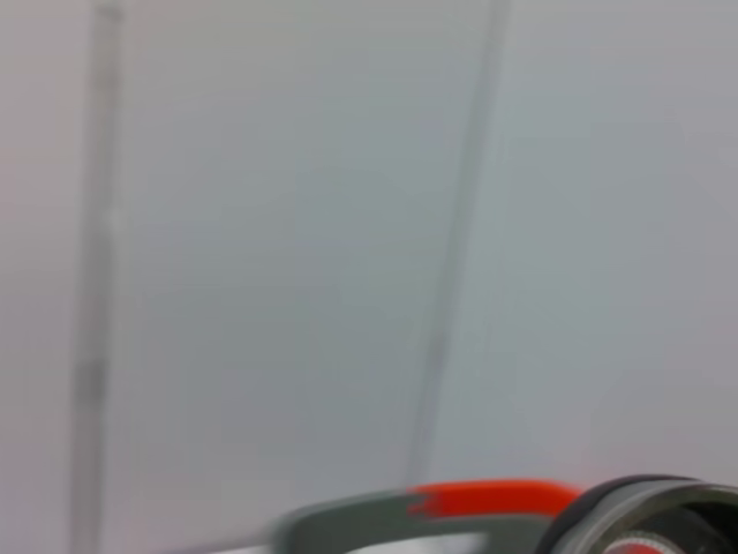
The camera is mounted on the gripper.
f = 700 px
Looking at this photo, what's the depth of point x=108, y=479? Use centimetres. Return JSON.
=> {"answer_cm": 68.9}
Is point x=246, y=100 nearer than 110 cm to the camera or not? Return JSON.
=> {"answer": true}
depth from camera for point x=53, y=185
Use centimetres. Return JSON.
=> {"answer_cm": 59.7}
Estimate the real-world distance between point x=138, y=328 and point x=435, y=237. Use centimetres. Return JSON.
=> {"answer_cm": 30.7}
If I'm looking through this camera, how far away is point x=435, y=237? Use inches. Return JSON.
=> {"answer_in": 28.8}
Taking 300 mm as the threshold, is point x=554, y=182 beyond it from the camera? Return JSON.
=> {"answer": true}
